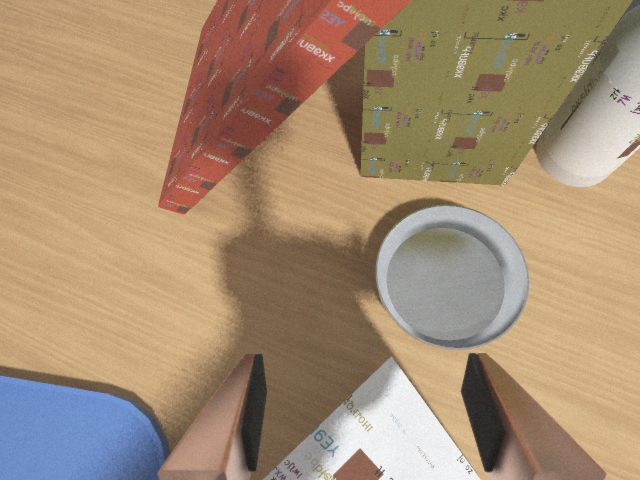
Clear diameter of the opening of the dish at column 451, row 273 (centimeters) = 9.2
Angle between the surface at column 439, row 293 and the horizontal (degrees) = 0
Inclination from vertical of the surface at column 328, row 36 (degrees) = 0
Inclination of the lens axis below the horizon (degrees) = 69
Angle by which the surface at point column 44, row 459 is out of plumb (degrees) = 90
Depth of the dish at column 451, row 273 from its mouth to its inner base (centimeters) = 2.0
